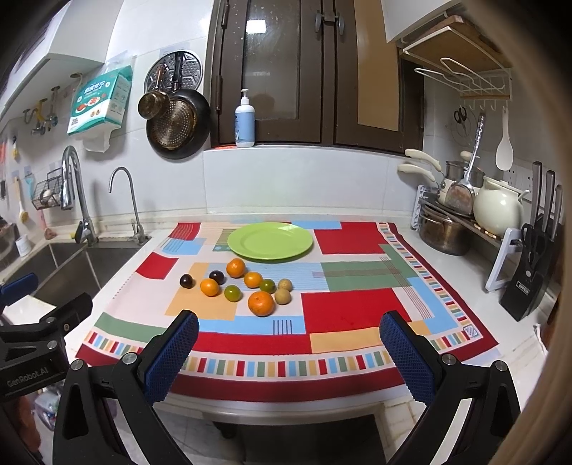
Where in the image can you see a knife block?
[529,282]

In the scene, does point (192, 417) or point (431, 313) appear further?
point (431, 313)

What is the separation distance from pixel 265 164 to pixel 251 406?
599 millimetres

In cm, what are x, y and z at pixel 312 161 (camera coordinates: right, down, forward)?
(6.8, -25.5, 62.4)

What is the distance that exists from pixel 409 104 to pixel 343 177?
1.332 feet

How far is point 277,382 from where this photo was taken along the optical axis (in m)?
0.23

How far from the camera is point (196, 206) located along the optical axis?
2.186 ft

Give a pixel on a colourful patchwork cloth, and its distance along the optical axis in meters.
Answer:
(350, 311), 0.355 meters

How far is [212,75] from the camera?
524 mm

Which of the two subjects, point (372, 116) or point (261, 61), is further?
point (372, 116)

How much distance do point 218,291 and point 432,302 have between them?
41.9cm

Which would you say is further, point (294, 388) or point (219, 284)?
point (219, 284)

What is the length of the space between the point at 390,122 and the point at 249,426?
0.89m

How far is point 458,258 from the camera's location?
1.722 feet

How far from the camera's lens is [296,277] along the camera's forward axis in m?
0.45

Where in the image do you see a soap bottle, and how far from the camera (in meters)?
(244,121), 0.562 meters

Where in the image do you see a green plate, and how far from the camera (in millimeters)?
[269,240], 587 millimeters

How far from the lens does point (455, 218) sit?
47.7 centimetres

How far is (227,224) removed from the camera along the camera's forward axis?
0.67 meters

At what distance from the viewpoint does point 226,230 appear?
651 millimetres

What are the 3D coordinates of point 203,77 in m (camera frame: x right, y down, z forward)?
(-0.257, -0.507, 0.479)
